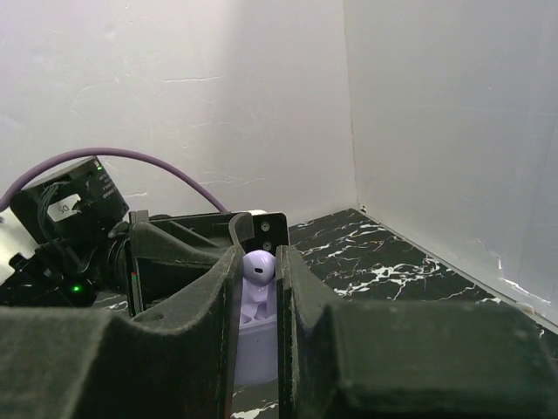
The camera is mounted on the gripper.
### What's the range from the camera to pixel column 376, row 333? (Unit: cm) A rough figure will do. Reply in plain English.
Seen from the camera, pixel column 376, row 333 lies at a depth of 3 cm.

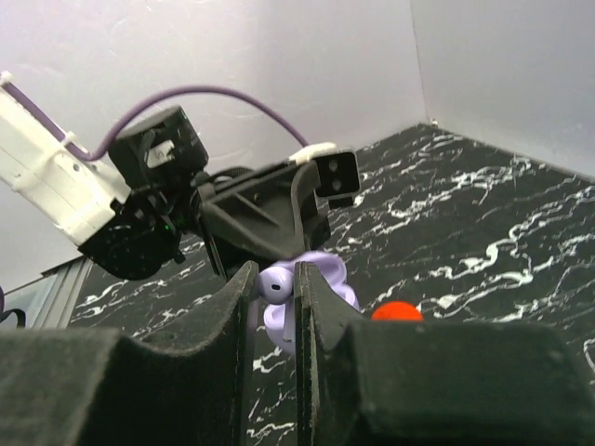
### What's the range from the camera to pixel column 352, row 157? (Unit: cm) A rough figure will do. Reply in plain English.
Seen from the camera, pixel column 352, row 157 lies at a depth of 32 cm.

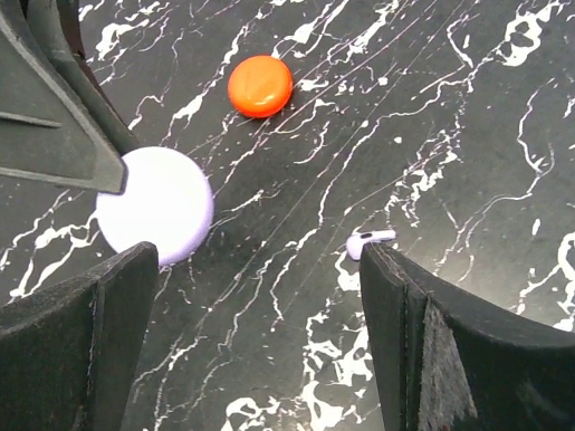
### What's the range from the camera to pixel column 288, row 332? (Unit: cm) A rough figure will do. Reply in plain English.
Seen from the camera, pixel column 288, row 332 lies at a depth of 29 cm.

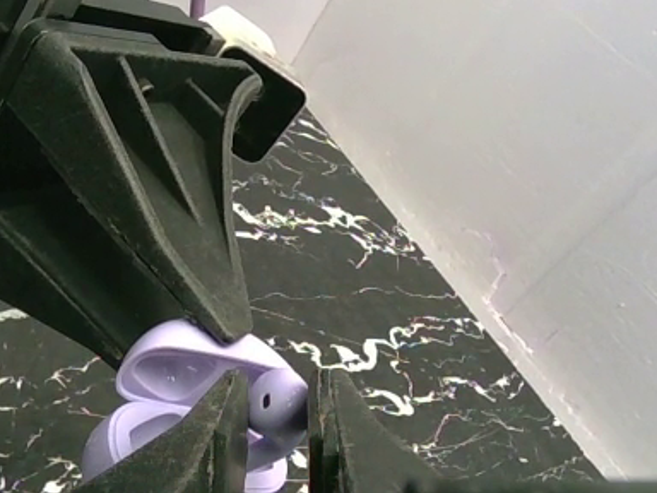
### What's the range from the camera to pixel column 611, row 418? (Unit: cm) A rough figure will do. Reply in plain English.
Seen from the camera, pixel column 611, row 418 lies at a depth of 55 cm.

